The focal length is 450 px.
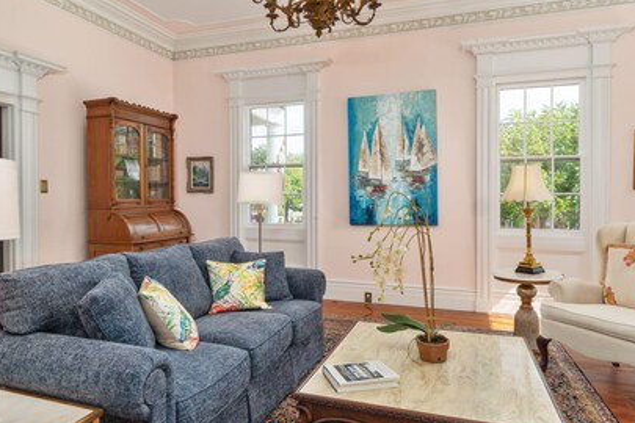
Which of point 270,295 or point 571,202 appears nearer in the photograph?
point 270,295

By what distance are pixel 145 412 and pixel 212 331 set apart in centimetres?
88

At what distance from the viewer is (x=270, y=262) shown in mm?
3204

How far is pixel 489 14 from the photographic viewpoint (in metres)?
4.37

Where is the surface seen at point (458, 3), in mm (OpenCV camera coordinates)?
(1405, -2082, 4416)

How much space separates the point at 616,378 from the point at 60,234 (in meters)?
4.55

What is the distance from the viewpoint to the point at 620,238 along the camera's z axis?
3222mm

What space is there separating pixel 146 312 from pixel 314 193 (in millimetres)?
3039

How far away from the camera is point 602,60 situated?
4048mm

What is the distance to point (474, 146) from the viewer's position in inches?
176

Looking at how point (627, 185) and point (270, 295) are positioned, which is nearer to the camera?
point (270, 295)

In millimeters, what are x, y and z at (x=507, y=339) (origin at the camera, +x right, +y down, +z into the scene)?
(1035, 694, 2494)

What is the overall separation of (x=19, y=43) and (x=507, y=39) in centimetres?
435

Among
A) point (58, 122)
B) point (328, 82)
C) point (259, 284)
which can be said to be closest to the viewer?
point (259, 284)

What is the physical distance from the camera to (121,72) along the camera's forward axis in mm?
4750

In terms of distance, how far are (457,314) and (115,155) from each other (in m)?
3.65

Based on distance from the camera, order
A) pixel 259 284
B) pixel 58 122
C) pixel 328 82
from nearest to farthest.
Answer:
1. pixel 259 284
2. pixel 58 122
3. pixel 328 82

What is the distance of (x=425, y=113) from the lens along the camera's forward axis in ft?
15.0

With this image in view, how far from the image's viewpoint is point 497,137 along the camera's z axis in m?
4.41

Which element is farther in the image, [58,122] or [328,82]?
[328,82]

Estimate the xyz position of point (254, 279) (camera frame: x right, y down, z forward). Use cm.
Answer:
(-42, 44, 295)

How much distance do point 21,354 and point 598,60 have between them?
476 cm

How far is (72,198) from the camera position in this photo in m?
4.24
